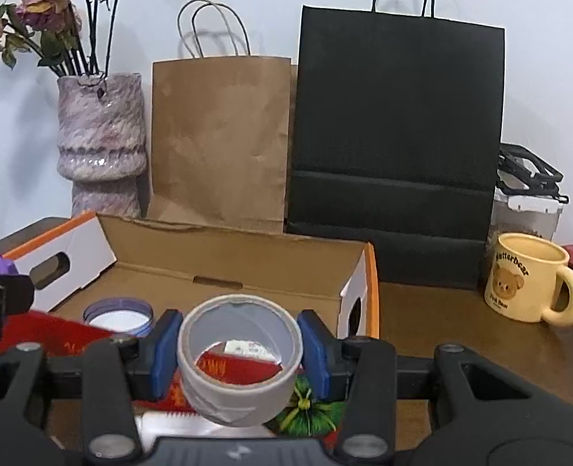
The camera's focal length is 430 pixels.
Next, the distance between the point at (332, 143) and the lid at (118, 316).
30.8 centimeters

Which sits closer to the camera, the point at (24, 215) or the lid at (118, 316), in this frame?
the lid at (118, 316)

Tell me how far into the scene the point at (540, 104) sits, measured from the camera.
54.9 centimeters

From the camera's viewpoint, is the point at (497, 98) closer in than the point at (438, 452)?
no

At what distance from the camera does the point at (332, 143) appear?
50.3 centimeters

What distance separates the point at (141, 127) from the camera?
58.2 centimeters

